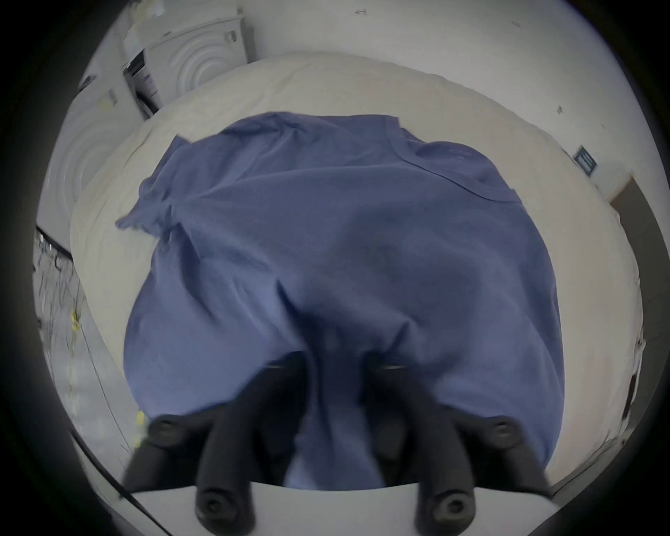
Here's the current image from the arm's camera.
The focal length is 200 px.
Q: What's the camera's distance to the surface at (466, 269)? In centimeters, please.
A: 15.1 cm
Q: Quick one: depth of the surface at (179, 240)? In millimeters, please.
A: 172 mm
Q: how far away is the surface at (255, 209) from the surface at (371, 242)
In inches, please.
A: 4.3 in
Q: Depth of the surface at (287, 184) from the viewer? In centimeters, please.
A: 17.6 cm
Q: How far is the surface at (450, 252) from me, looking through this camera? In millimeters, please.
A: 156 mm
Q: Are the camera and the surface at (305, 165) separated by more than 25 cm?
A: no
